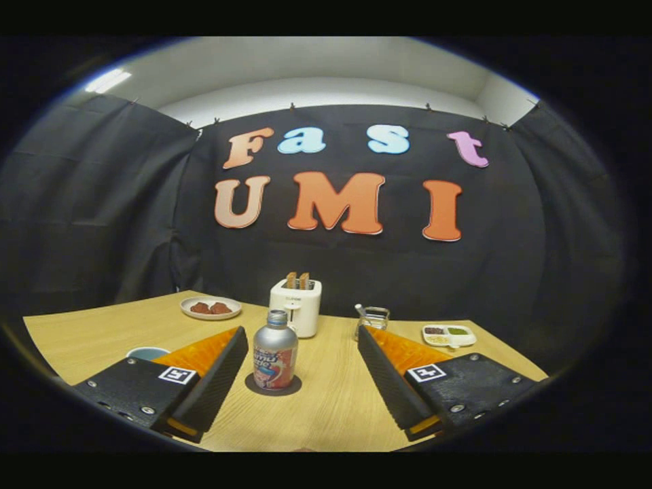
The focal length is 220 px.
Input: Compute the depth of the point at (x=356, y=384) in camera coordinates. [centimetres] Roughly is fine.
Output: 37
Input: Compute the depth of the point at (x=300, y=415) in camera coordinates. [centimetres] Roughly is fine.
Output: 25
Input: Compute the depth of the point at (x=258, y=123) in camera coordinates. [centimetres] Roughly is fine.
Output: 98
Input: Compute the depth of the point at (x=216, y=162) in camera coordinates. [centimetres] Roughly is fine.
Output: 102
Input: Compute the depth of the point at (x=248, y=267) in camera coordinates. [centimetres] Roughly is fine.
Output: 97
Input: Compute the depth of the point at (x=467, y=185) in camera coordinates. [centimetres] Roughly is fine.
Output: 80
